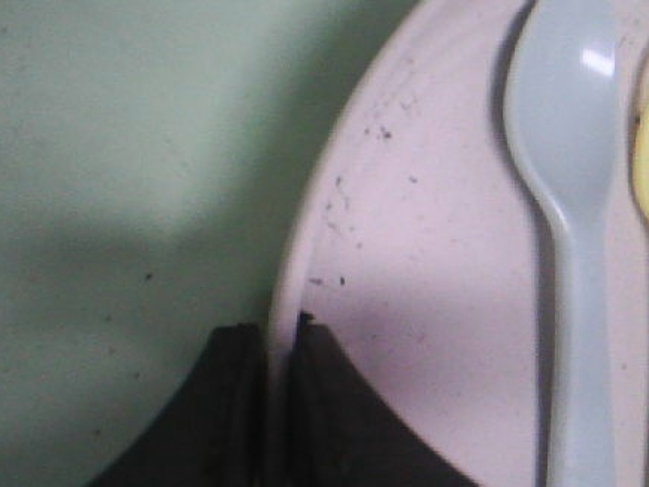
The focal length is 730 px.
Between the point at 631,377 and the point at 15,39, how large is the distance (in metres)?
0.158

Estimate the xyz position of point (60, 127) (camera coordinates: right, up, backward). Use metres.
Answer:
(-0.041, 0.018, -0.112)

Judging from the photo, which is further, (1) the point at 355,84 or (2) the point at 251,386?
(1) the point at 355,84

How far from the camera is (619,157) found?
18.3 cm

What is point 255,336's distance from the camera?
0.114 metres

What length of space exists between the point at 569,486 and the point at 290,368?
8.6 cm

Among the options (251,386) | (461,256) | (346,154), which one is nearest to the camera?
(251,386)

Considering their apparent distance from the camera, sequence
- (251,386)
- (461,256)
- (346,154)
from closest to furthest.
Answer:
(251,386) → (346,154) → (461,256)

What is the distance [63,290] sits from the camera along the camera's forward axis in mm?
112

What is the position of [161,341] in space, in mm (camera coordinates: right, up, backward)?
(-27, -16, -120)

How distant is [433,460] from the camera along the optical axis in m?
0.081

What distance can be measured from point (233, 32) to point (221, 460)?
8.0 cm

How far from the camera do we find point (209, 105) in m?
0.126

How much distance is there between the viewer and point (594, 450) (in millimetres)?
170

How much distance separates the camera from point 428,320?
151 millimetres

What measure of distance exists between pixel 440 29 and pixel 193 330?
77 millimetres

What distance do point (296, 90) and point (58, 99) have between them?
44mm

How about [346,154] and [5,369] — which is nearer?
[5,369]

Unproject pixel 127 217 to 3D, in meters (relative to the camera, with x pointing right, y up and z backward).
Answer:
(-0.032, 0.004, -0.117)

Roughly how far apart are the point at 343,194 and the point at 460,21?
4.5 centimetres

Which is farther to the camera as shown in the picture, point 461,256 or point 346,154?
point 461,256

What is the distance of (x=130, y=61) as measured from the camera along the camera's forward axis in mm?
118

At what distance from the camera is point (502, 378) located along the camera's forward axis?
0.163m
